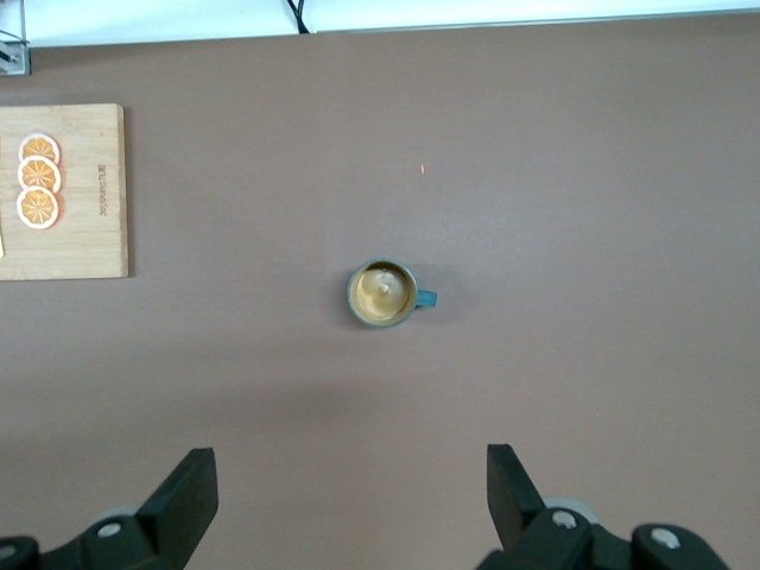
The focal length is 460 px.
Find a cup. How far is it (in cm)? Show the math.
Pixel: (384, 291)
Edges: (350, 308), (414, 277)
Size in the image = √((414 − 350)² + (308 − 277)²) = 71 px
Real size ≈ 9.1 cm
Depth = focal length × real size ÷ size in the image = 460 × 9.1 ÷ 71 = 59.0 cm
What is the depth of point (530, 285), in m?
0.626
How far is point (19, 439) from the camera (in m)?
0.651
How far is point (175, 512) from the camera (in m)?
0.119
